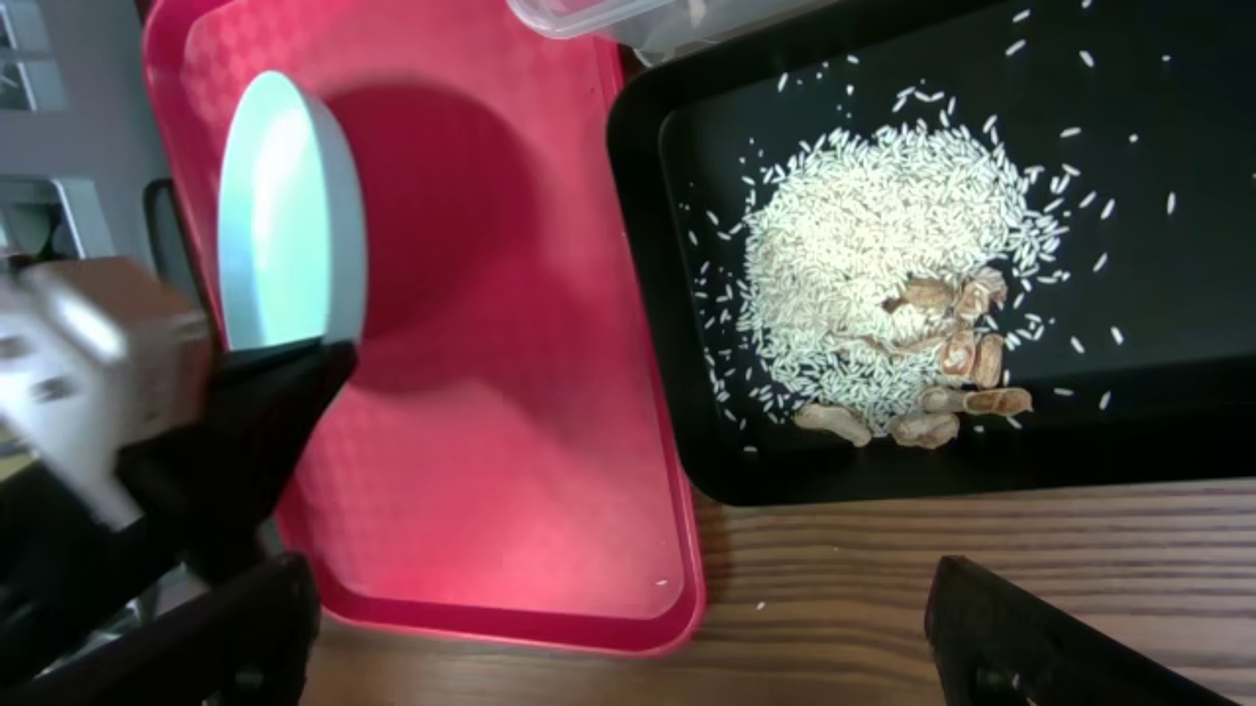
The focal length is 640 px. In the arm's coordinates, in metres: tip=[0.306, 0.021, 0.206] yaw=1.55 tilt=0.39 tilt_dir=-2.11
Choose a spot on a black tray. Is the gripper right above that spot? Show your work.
Black tray: at (1170, 291)
Where the gripper would land: (781, 324)
Error right in the picture ≈ 0.142 m
Error up in the picture ≈ 0.024 m
Picture right, in the arm's axes = (cos(yaw), sin(yaw)) = (cos(1.55), sin(1.55)) = (0.021, 1.000)
Picture up, in the arm's axes = (-sin(yaw), cos(yaw)) = (-1.000, 0.021)
Move = error right × picture right + error up × picture up = 0.142 × (0.021, 1.000) + 0.024 × (-1.000, 0.021) = (-0.021, 0.143) m
Target = tip + move = (0.306, 0.021) + (-0.021, 0.143) = (0.285, 0.164) m
Distance to move = √((-0.021)² + 0.143²) = 0.145 m
Lined up (within 0.02 m)? 0.145 ≥ 0.02, so no
